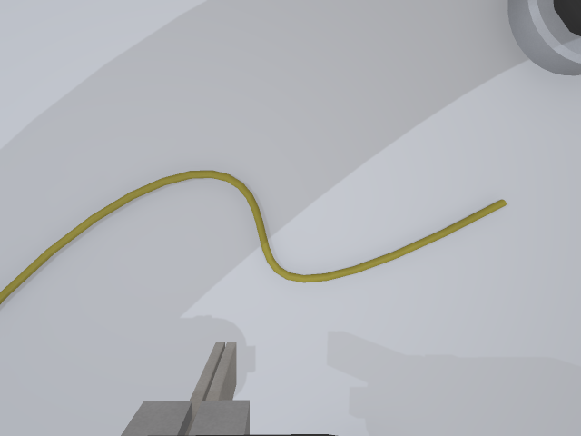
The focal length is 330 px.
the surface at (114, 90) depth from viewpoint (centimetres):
21.0
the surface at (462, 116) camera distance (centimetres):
22.2
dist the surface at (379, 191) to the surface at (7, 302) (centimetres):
25.1
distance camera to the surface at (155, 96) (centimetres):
21.2
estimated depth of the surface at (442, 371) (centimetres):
22.9
